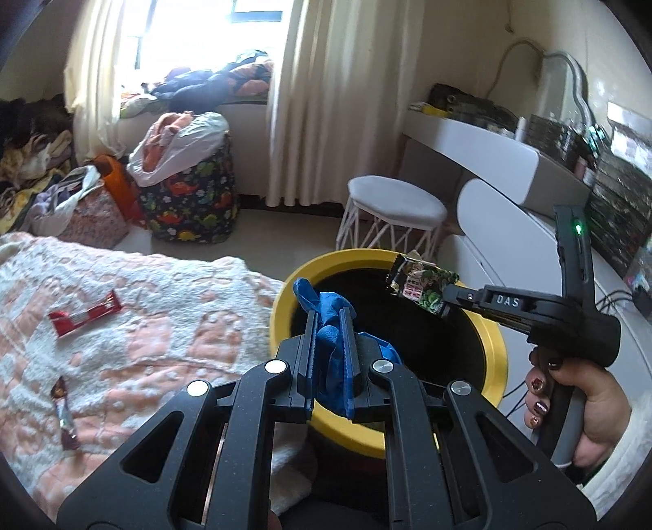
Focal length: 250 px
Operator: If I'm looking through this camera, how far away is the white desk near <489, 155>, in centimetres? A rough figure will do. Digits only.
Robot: 54
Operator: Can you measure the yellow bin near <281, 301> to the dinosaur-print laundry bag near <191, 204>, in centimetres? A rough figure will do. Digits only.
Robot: 94
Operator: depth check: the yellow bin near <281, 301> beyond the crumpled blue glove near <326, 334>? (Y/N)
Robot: Y
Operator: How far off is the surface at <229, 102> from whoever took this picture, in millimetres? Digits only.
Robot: 1076
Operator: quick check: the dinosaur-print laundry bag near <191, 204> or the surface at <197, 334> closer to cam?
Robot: surface at <197, 334>
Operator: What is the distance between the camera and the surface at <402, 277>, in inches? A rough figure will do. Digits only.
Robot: 10
